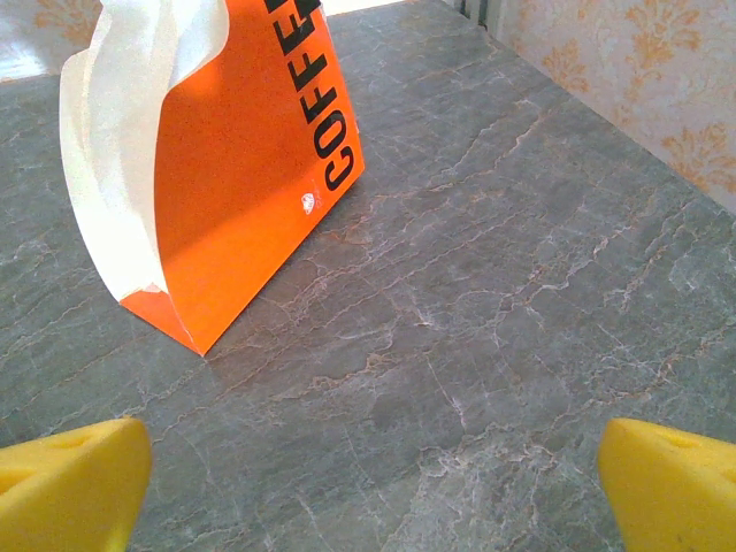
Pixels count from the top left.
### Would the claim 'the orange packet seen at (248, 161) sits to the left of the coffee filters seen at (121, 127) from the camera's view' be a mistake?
yes

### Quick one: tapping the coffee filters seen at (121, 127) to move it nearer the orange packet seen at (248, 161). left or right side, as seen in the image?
left

